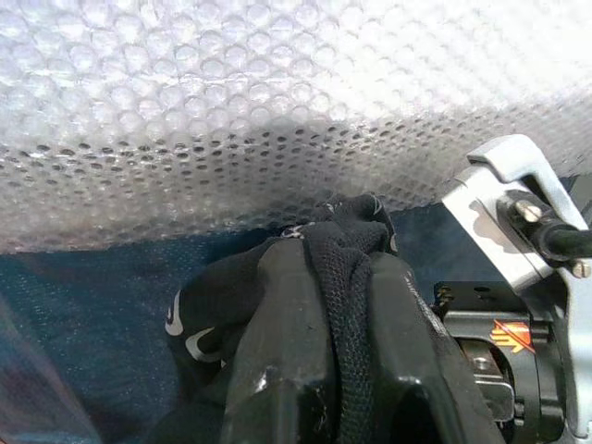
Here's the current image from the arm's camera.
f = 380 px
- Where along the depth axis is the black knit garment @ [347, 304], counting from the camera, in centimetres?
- 6.9 centimetres
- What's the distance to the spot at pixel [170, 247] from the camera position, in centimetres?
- 21.3 centimetres
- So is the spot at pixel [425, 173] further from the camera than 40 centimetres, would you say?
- No
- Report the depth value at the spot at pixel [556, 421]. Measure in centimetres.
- 10.9 centimetres
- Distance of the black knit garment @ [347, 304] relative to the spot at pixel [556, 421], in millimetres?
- 89 millimetres
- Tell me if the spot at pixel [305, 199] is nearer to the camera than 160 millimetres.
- No
